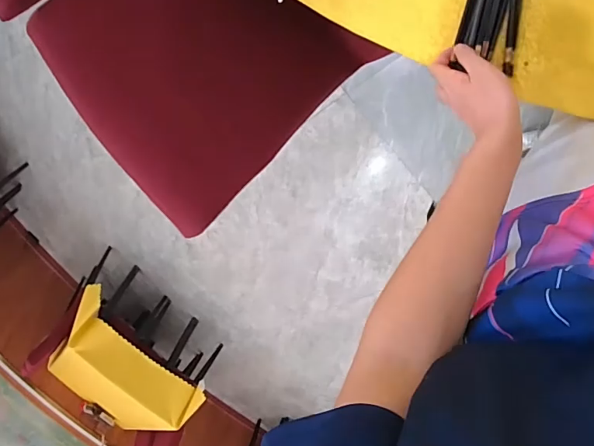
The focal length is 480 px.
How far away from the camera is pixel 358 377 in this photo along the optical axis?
1.189 feet

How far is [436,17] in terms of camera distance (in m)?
0.506

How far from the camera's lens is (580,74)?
466mm

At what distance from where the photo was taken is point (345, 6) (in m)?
0.553

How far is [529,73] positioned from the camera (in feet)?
1.621

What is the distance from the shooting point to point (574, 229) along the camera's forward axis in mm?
396

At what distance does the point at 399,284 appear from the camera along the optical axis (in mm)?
388

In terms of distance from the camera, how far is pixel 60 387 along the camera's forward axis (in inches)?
135.17

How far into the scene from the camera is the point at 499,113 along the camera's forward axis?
0.427 m

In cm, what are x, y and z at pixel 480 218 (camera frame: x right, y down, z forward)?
(16.3, -0.5, 40.5)

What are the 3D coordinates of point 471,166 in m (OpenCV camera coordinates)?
(0.160, -0.054, 0.420)

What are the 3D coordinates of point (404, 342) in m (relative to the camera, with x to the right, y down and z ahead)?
(0.082, 0.094, 0.361)
